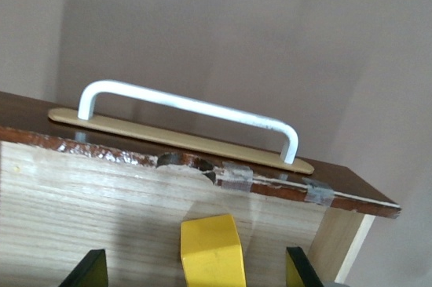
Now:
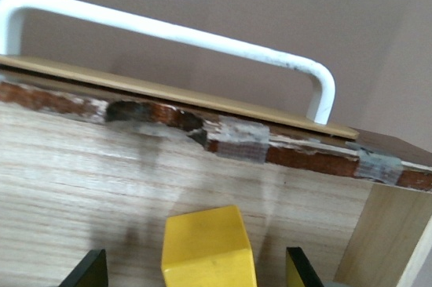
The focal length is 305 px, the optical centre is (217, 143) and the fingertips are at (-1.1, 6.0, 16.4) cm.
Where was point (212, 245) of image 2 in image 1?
[214, 242]
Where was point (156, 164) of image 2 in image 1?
[175, 184]
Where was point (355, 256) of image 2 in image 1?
[316, 251]
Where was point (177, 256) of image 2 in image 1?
[191, 248]
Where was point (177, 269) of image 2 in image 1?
[190, 257]
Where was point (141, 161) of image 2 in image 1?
[165, 182]
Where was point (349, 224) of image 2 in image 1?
[313, 229]
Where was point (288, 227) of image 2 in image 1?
[268, 230]
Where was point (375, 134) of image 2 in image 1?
[331, 165]
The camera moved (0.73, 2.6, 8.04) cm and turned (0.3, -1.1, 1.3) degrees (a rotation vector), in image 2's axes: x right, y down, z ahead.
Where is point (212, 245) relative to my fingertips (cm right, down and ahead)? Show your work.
In image 1: (214, 242)
Lens distortion: small, but the parallax is too slight for a reliable depth
Depth by eye: about 16.7 cm
Right of the camera = (x - centre x) * depth / focal length = (212 - 217) * 16.7 / 305 = -0.3 cm
Down from the camera = (y - centre y) * depth / focal length = (245 - 143) * 16.7 / 305 = 5.6 cm
From the fingertips = (right, down, depth) - fingertips = (-0.3, 5.6, 16.7) - (-1.1, 6.0, 16.4) = (0.8, -0.4, 0.3) cm
If I closed now, would that point be between the fingertips? yes
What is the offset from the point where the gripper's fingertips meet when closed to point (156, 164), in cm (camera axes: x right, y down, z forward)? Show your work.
In image 1: (175, 184)
Lens distortion: small
Without the rotation = (175, 184) rotated by (-0.3, 1.1, -1.3) degrees = (182, 186)
Parallax in x = 182 - 156 = 26 px
Pixels from centre = 182 - 217 = -35 px
Depth = (focal length * move right - pixels from centre * move ahead) / parallax = (305 * 0.73 - (-35) * 8.04) / 26 = (222.65 - (-281.4)) / 26 = 504.05 / 26 = 19.4 cm
Right of the camera = (x - centre x) * depth / focal length = (156 - 217) * 19.4 / 305 = -3.9 cm
Down from the camera = (y - centre y) * depth / focal length = (164 - 143) * 19.4 / 305 = 1.3 cm
From the fingertips = (right, down, depth) - fingertips = (-3.9, 1.3, 19.4) - (-1.1, 6.0, 16.4) = (-2.8, -4.7, 3.0) cm
If I closed now, would that point be between the fingertips? no
